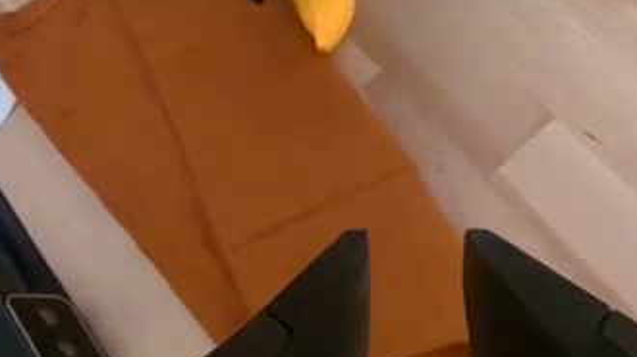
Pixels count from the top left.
estimated depth of the spot at [292, 134] = 12.6 in
nearer to lens (the orange-brown folded cloth @ [246, 163] / the spot at [350, 274]) = the spot at [350, 274]
sensor-to-spot at [574, 330] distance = 2.7 in
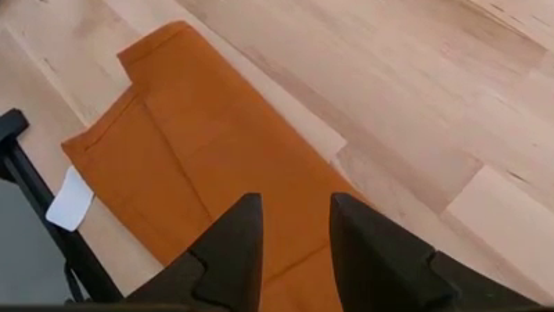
estimated depth of the spot at [158, 165] = 14.2 in
nearer to lens (the spot at [506, 211] / the orange cloth @ [223, 158]) = the spot at [506, 211]
sensor-to-spot at [132, 133] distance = 14.8 in
